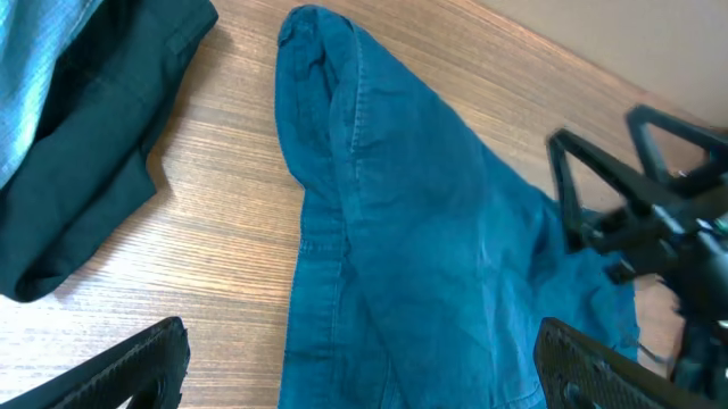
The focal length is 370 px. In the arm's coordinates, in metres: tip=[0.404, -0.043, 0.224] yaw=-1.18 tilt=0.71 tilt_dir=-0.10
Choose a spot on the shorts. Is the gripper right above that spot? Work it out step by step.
Shorts: pixel (432, 261)
Where the gripper would land: (258, 283)
Offset right in the image ≈ 0.155 m
Offset up in the image ≈ 0.020 m
Image right, in the arm's axes = (cos(yaw), sin(yaw)) = (cos(-1.18), sin(-1.18)) = (0.381, -0.925)
Image up, in the arm's axes = (-sin(yaw), cos(yaw)) = (0.925, 0.381)
Move = offset right × image right + offset up × image up = 0.155 × (0.381, -0.925) + 0.020 × (0.925, 0.381) = (0.078, -0.136) m
Goal = tip + move = (0.404, -0.043) + (0.078, -0.136) = (0.482, -0.179) m
Length of the move = √(0.078² + (-0.136)²) = 0.157 m
Lined up (within 0.02 m)? 0.157 ≥ 0.02, so no
